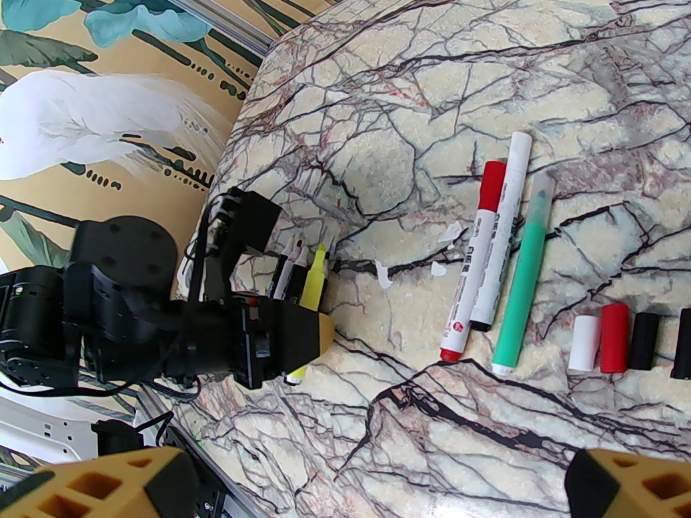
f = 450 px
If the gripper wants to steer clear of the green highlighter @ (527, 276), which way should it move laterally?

left

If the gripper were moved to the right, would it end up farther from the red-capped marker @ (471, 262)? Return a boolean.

false

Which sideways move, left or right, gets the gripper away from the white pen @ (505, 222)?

left

